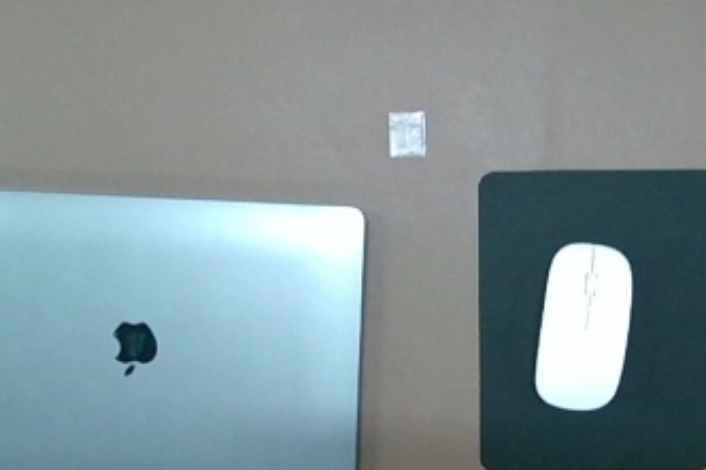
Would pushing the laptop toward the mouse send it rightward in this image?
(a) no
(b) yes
(b) yes
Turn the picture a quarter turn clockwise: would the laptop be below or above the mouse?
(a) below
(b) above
(b) above
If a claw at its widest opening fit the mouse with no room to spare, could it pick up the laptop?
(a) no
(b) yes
(a) no
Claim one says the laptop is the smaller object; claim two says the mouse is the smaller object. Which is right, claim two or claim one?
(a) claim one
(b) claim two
(b) claim two
